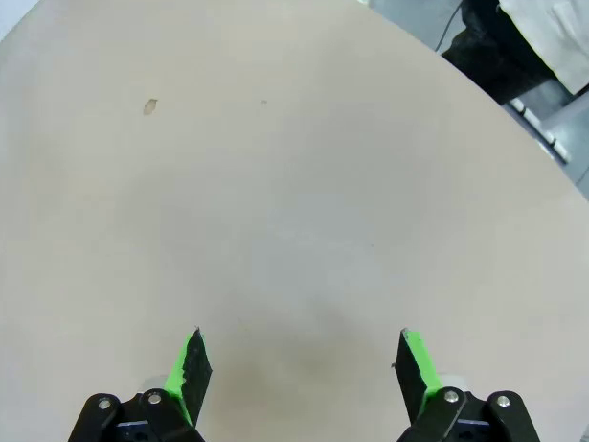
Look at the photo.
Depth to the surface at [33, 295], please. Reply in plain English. Along the camera's viewing axis, the surface at [33, 295] is 21.8 centimetres out.
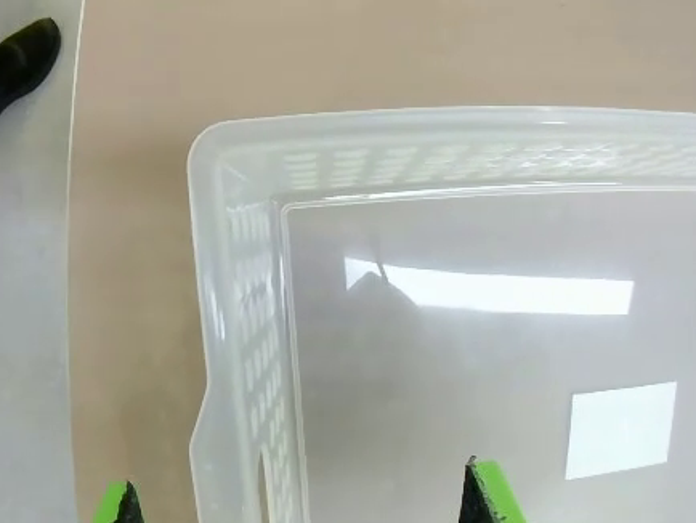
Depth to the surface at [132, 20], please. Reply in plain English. Along the camera's viewing axis, the surface at [132, 20] is 18.7 centimetres out.
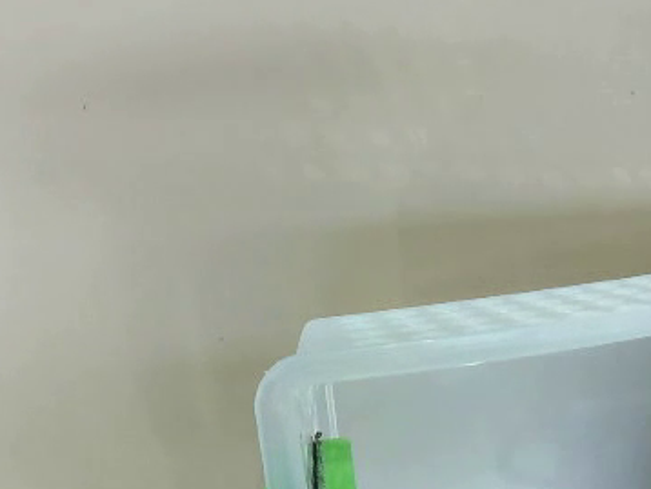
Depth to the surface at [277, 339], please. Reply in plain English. Along the camera's viewing axis, the surface at [277, 339] is 21.1 centimetres out.
